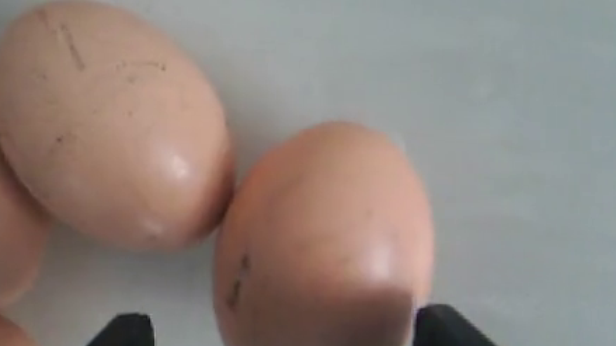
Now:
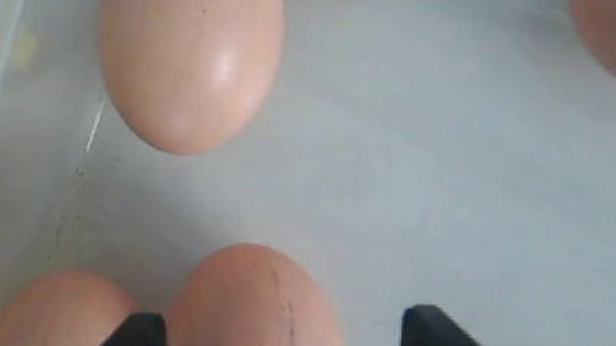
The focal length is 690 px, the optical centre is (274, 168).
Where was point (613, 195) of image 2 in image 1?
out of view
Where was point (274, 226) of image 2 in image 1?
out of view
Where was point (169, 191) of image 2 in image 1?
out of view
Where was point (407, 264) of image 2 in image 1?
out of view
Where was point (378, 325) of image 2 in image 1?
[265, 56]
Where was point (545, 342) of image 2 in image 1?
[457, 20]
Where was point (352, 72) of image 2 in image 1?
out of view
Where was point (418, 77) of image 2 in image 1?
out of view
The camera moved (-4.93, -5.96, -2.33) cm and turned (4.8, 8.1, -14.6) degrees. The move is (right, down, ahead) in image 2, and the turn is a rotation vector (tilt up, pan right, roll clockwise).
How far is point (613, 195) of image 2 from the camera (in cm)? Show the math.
In image 1: out of view, so can't triangulate
Depth: about 19.0 cm
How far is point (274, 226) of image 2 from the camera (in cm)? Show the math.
In image 1: out of view, so can't triangulate
Depth: about 19.2 cm
